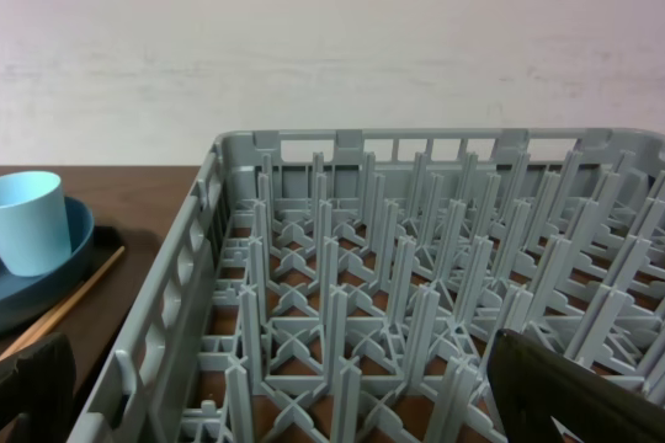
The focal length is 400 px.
Q: Does hugging the left side of the frame give more or less clearance from the light blue cup than hugging the right side?
A: less
Q: Would you disagree or agree that, from the camera's view, the light blue cup is not on the gripper's right?
A: agree
